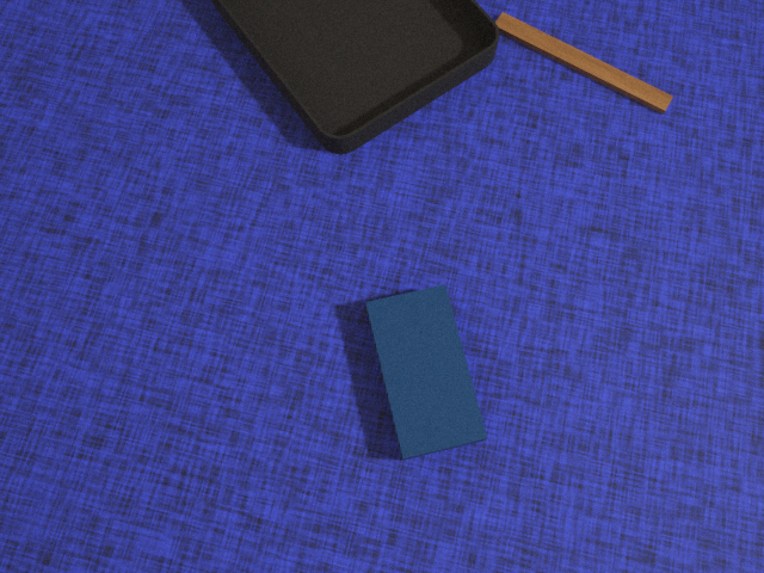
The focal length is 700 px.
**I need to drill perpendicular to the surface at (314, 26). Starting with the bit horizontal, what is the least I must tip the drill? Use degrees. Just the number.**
90

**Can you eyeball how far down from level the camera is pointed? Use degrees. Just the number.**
72

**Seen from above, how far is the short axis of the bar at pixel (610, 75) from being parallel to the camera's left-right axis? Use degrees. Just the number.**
59

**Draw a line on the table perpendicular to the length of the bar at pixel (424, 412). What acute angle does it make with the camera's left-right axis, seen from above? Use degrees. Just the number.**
14

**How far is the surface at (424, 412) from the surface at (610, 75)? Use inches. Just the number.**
7.4

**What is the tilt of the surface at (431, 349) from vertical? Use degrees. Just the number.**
90

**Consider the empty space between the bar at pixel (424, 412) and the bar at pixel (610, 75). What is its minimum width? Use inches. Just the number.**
5.2

